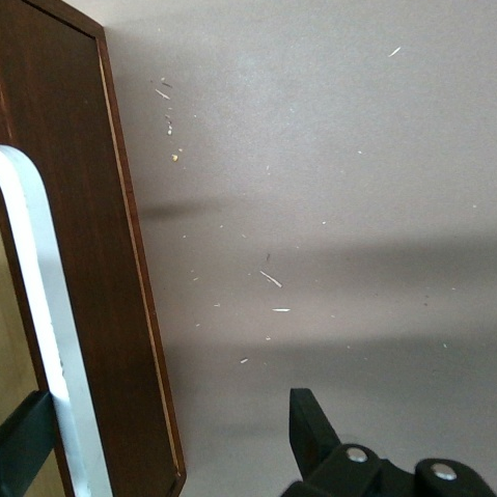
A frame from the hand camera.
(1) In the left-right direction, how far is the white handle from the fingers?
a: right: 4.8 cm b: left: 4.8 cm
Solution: b
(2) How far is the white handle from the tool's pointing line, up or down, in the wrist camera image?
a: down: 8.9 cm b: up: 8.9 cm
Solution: b
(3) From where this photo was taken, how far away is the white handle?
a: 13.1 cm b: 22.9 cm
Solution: a
